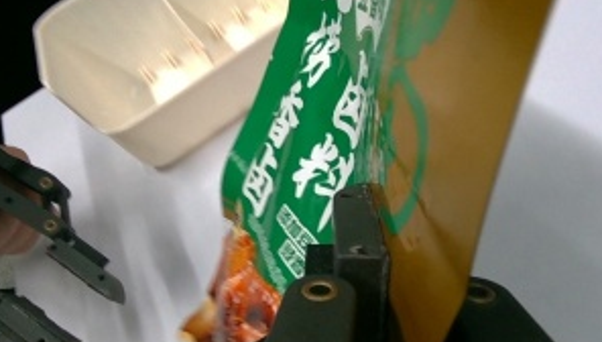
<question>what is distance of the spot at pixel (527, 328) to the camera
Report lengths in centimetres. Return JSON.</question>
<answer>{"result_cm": 5.9}</answer>
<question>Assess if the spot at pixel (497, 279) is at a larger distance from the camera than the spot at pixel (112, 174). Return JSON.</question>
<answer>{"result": false}</answer>
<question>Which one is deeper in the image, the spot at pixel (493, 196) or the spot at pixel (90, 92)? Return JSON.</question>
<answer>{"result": "spot at pixel (90, 92)"}</answer>
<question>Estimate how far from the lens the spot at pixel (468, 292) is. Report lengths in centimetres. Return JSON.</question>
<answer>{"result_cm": 6.9}</answer>
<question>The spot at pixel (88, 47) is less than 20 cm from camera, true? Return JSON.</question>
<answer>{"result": false}</answer>
